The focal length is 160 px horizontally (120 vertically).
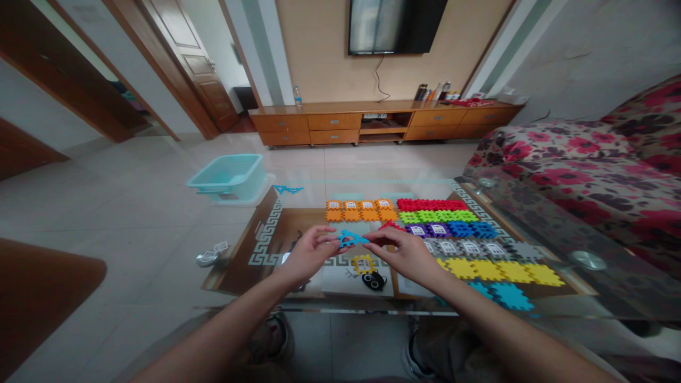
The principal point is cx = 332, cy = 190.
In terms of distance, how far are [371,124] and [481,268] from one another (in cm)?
185.6

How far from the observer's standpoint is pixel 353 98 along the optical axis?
172.9 cm

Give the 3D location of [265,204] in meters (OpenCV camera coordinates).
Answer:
(-0.292, 0.082, 0.723)

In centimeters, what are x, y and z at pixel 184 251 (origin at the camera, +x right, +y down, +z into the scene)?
(-86.3, 46.9, 96.3)

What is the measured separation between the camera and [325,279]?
1.896 feet

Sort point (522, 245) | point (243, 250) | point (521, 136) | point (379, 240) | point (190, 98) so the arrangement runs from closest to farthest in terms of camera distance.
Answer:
point (379, 240) → point (522, 245) → point (243, 250) → point (521, 136) → point (190, 98)

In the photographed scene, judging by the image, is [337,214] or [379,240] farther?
[337,214]

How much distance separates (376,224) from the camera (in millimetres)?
497

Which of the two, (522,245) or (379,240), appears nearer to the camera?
(379,240)

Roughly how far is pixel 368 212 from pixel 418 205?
16.8 cm

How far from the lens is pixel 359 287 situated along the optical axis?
1.714ft

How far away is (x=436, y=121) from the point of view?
157.9 cm

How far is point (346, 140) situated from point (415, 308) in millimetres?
1746

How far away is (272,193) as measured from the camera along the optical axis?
29.56 inches

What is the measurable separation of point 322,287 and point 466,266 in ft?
1.412

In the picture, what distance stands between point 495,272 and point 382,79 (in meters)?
2.107

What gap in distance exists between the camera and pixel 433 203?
541 millimetres

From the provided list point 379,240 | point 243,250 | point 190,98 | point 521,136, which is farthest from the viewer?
point 190,98

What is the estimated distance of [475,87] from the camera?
63.51 inches

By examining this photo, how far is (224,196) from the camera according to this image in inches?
21.55

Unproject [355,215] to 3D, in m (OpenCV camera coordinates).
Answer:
(0.075, 0.105, 0.517)

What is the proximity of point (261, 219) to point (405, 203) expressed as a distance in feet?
1.851

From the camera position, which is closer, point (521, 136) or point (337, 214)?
point (337, 214)
